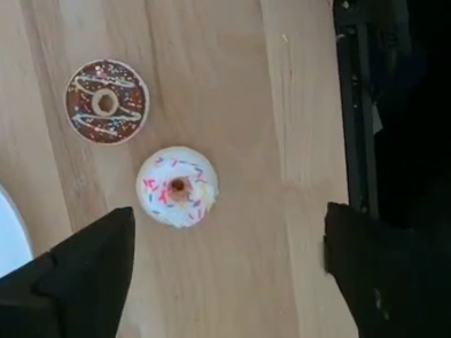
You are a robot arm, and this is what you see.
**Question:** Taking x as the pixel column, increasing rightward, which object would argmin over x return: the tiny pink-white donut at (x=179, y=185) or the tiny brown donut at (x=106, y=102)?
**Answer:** The tiny brown donut

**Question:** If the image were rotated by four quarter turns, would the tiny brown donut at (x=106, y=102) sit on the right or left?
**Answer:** Left

